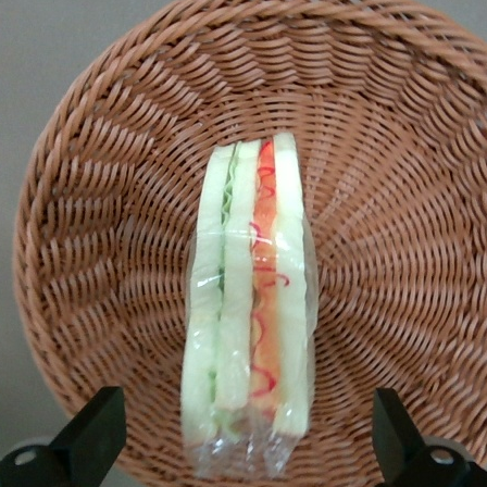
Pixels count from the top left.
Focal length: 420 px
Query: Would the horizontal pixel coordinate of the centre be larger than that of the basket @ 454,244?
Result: no
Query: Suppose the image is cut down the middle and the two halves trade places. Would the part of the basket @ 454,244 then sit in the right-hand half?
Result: no
